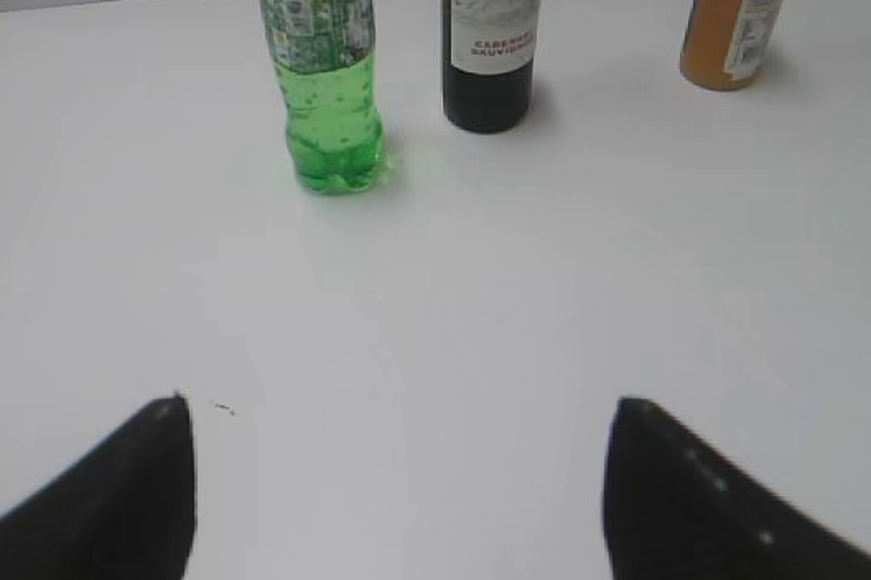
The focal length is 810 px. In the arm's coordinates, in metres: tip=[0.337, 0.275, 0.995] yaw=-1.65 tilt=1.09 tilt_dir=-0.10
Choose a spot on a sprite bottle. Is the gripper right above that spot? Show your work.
Sprite bottle: pixel (320, 55)
Spot straight below the gripper: below the image
Error right in the image ≈ -0.031 m
Error up in the image ≈ 0.304 m
Image right, in the arm's axes = (cos(yaw), sin(yaw)) = (cos(-1.65), sin(-1.65)) = (-0.079, -0.997)
Image up, in the arm's axes = (-sin(yaw), cos(yaw)) = (0.997, -0.079)
Move = error right × image right + error up × image up = -0.031 × (-0.079, -0.997) + 0.304 × (0.997, -0.079) = (0.306, 0.007) m
Target = tip + move = (0.337, 0.275) + (0.306, 0.007) = (0.643, 0.282) m
Length of the move = √(0.306² + 0.007²) = 0.306 m
Lined up (within 0.02 m)? 0.306 ≥ 0.02, so no
